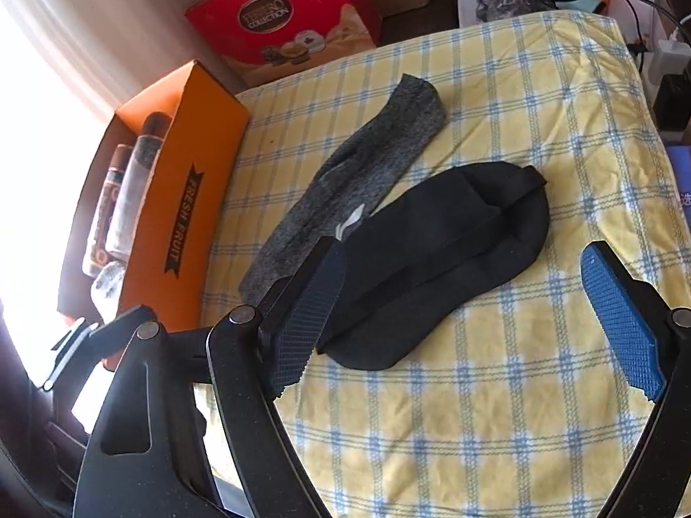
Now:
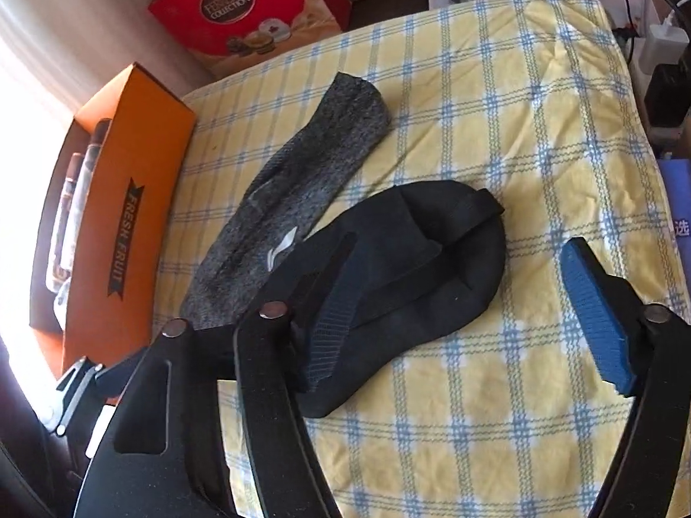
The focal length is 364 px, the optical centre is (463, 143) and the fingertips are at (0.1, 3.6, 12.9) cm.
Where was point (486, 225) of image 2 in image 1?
[534, 193]
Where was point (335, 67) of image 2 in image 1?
[390, 71]
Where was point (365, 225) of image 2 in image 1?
[432, 197]
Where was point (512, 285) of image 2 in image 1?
[555, 242]
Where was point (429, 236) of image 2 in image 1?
[488, 202]
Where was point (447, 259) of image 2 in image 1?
[504, 219]
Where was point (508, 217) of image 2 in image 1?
[549, 188]
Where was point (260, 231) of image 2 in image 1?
[328, 209]
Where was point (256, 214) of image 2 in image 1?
[325, 194]
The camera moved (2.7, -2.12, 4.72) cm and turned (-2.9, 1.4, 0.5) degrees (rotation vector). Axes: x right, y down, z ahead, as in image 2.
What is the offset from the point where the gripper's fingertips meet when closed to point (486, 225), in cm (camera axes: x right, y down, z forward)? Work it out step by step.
In image 1: (534, 193)
Lens distortion: small
With the camera's turn undone = (534, 193) rotated by (2.9, -1.4, -0.5) degrees = (525, 174)
Disparity in y = 174 − 225 = -51 px
Pixels from centre = 174 − 143 = 31 px
Depth = (focal length × move down − pixels from centre × move ahead) / disparity = (364 × (-2.12) − 31 × 4.72) / (-51) = (-771.68 − 146.32) / (-51) = -918 / (-51) = 18.0 cm
Right of the camera = (x − centre x) × depth / focal length = (486 − 463) × 18.0 / 364 = 1.1 cm
Down from the camera = (y − centre y) × depth / focal length = (225 − 143) × 18.0 / 364 = 4.1 cm
Offset = (right, down, depth) − fingertips = (1.1, 4.1, 18.0) − (0.1, 3.6, 12.9) = (1.0, 0.5, 5.1) cm
Between the fingers? no
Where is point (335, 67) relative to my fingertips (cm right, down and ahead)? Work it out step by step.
In image 1: (390, 71)
Lens distortion: too large to triangulate
Estimated depth ≈ 28.0 cm
Right of the camera ≈ -10.5 cm
Down from the camera ≈ -6.3 cm
Offset = (right, down, depth) − fingertips = (-10.5, -6.3, 28.0) − (0.1, 3.6, 12.9) = (-10.6, -9.9, 15.1) cm
Between the fingers? no
